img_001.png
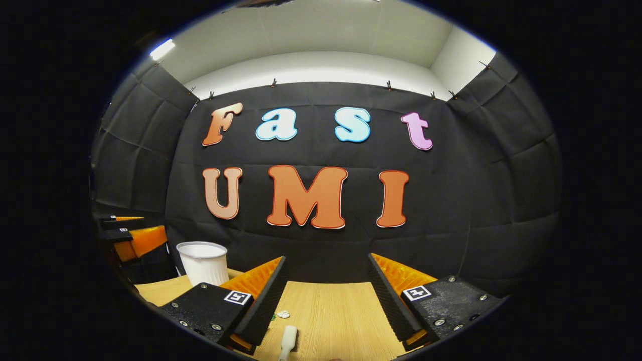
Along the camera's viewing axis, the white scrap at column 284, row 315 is 0.31 meters out.
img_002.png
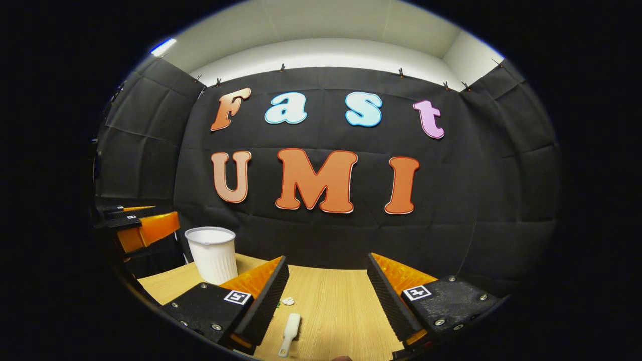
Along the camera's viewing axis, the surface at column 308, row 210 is 0.56 meters out.
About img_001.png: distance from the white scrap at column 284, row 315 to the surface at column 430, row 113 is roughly 1.02 meters
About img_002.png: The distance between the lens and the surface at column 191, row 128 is 0.59 meters.
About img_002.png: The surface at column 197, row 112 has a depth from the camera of 0.58 meters.
